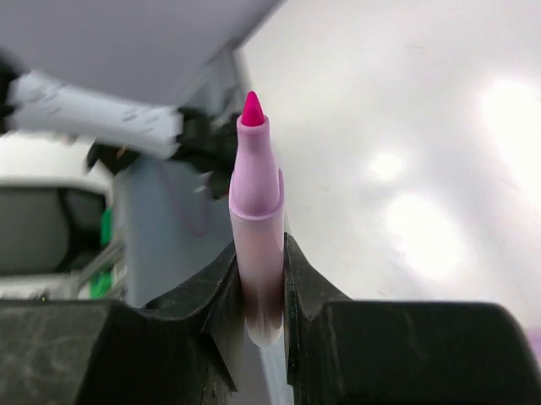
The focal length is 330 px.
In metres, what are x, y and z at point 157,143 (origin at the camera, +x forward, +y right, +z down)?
(0.473, -0.170, -0.083)

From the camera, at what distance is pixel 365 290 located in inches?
16.18

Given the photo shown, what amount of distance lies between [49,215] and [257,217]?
158.1 cm

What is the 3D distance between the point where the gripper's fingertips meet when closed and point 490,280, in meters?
0.286

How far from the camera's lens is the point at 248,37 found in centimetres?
69.3

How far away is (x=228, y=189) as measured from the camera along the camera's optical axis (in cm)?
60.5

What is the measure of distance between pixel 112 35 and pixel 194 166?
1.173 feet

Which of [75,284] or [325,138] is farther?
[75,284]

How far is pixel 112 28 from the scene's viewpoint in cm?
64.0

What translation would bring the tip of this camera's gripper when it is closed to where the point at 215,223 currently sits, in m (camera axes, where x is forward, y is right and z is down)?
(0.481, -0.110, 0.024)

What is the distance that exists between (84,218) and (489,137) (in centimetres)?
153.9

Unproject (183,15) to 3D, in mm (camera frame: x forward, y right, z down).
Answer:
(651, -186, -367)

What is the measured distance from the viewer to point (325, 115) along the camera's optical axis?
1.667 feet

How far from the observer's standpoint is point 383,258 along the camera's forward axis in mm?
403

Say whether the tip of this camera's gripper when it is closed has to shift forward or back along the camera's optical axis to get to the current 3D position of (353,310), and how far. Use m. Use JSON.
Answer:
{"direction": "back", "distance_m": 0.115}

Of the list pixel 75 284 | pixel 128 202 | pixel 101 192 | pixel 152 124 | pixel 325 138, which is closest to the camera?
pixel 152 124

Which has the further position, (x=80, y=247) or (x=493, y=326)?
(x=80, y=247)

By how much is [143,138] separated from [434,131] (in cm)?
38.1

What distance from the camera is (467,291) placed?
1.105 ft

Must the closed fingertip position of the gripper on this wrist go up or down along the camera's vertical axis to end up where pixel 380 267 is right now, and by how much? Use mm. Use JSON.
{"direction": "down", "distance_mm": 62}

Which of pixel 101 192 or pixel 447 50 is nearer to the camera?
pixel 447 50

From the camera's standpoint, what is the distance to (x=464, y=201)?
0.355m

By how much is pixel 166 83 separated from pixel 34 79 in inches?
16.28

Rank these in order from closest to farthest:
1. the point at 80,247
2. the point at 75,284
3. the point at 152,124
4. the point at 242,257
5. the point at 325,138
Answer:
the point at 242,257 → the point at 152,124 → the point at 325,138 → the point at 75,284 → the point at 80,247

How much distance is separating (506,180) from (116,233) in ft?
2.943

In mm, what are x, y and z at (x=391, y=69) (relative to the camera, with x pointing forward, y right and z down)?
(446, 155, -177)

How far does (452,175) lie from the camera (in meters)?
0.368
